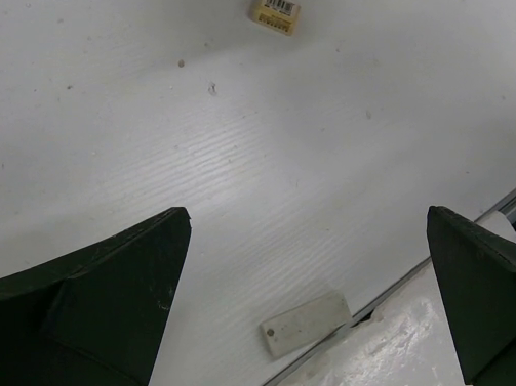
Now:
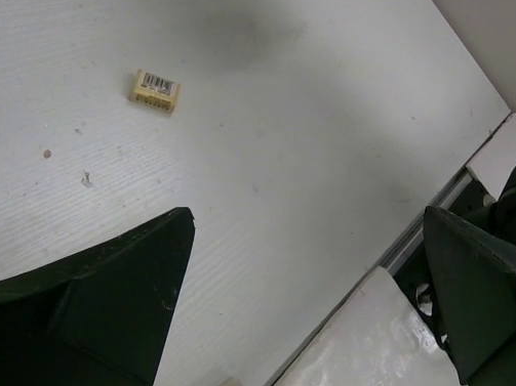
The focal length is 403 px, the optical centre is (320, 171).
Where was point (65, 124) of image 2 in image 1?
[196, 38]
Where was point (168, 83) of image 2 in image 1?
[289, 4]
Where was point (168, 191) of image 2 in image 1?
[284, 108]
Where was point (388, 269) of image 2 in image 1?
[507, 215]
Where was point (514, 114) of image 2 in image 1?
out of view
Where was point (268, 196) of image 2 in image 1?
[380, 124]
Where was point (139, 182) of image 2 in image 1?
[258, 97]
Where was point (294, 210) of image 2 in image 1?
[407, 141]
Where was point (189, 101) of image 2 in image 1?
[307, 26]
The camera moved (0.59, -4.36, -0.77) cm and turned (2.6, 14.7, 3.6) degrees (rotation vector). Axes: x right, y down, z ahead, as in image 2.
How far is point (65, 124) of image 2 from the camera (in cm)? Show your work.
Match in image 1: (196, 38)
Lens distortion: small
Corrected for the turn = (196, 38) rotated by (-2.6, -14.7, -3.6) degrees = (64, 55)
Disparity in y = 55 - 124 = -69 px
Pixels from centre = 55 - 171 = -116 px
Depth = (focal length * move down - pixels from centre * move ahead) / disparity = (403 * (-4.36) - (-116) * (-0.77)) / (-69) = (-1757.08 - 89.32) / (-69) = -1846.4 / (-69) = 26.8 cm
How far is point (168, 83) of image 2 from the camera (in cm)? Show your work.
Match in image 1: (289, 4)
Lens distortion: small
Corrected for the turn = (289, 4) rotated by (-2.6, -14.7, -3.6) degrees = (171, 22)
Disparity in y = 22 - 83 = -61 px
Pixels from centre = 22 - 171 = -149 px
Depth = (focal length * move down - pixels from centre * move ahead) / disparity = (403 * (-4.36) - (-149) * (-0.77)) / (-61) = (-1757.08 - 114.73) / (-61) = -1871.81 / (-61) = 30.7 cm
